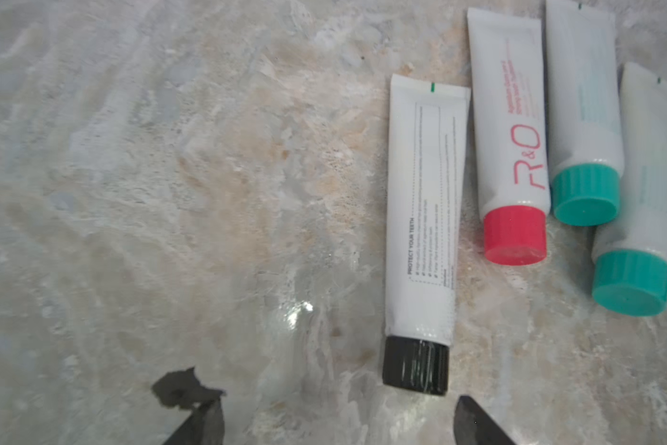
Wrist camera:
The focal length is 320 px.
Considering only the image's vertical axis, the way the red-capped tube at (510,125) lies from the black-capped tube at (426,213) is up.
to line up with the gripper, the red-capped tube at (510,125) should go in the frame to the left.
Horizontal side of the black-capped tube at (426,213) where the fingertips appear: left
